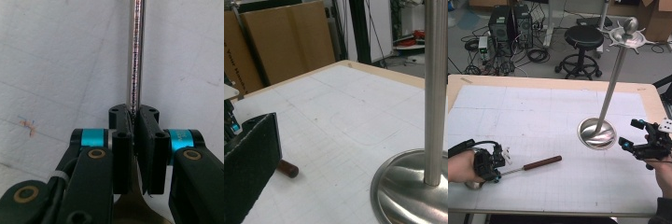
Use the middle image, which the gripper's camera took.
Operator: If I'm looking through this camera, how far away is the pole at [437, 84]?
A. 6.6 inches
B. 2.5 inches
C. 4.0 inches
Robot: A
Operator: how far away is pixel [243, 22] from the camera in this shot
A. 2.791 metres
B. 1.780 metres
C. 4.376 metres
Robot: B
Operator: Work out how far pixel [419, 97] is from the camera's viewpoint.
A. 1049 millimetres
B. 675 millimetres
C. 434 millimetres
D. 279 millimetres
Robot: C
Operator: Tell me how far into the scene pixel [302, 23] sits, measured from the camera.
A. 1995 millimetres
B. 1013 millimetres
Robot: A
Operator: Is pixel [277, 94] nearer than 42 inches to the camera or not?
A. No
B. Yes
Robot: B
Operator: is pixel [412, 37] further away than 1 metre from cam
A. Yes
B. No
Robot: A
